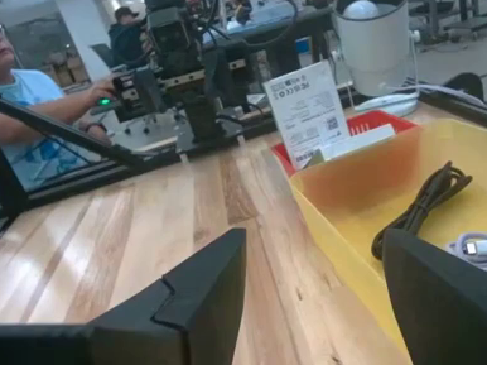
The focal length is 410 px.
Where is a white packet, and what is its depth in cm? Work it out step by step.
Location: (307, 113)
Opposite edges: (277, 125), (341, 104)
Span in pixels = √((341 − 277)² + (125 − 104)²) = 67 px
Physical span ≈ 8.4 cm
Depth = focal length × physical span ÷ span in pixels = 410 × 8.4 ÷ 67 = 51.4 cm
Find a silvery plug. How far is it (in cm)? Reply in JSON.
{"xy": [485, 246], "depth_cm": 28.6}
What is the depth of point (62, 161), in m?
0.83
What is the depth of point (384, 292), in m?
0.25
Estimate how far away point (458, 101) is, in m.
0.61
